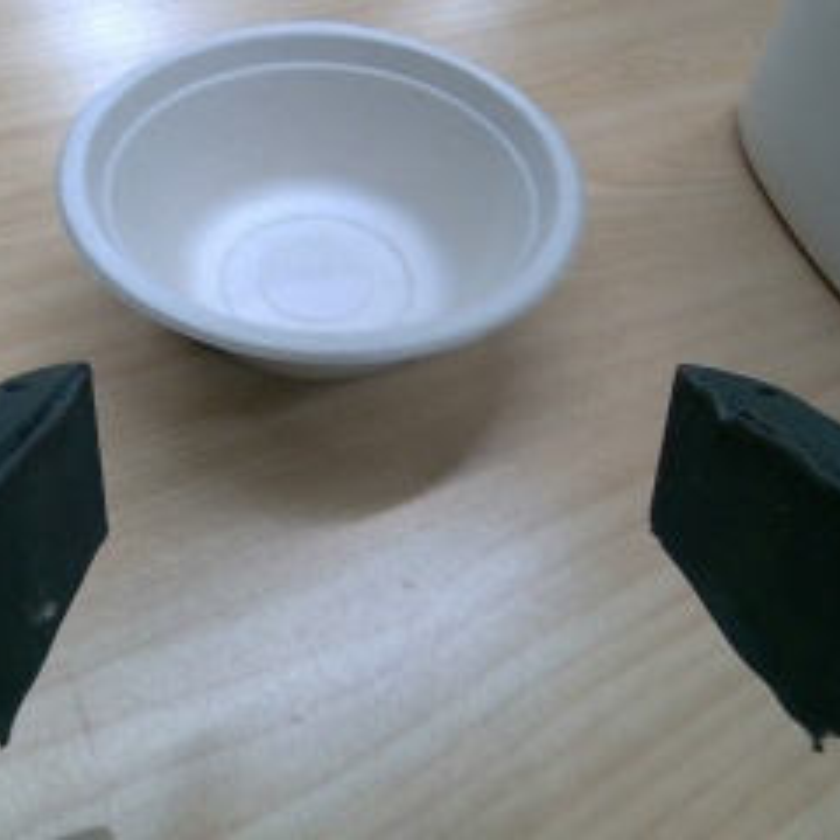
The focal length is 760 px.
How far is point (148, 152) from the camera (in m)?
0.22
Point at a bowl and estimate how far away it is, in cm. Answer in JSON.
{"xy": [323, 190], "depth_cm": 25.1}
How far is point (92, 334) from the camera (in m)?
0.22
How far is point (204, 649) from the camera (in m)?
0.17
